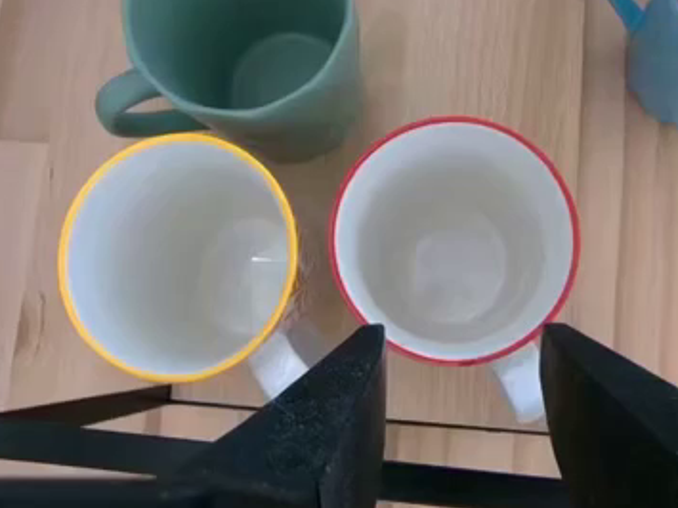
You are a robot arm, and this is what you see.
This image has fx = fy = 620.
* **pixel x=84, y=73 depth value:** 400 mm
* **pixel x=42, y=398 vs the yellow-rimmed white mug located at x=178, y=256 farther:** pixel x=42, y=398
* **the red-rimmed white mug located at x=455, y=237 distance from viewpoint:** 314 mm
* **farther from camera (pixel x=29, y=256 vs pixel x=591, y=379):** pixel x=29, y=256
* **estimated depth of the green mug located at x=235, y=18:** 313 mm
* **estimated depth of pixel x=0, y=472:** 379 mm
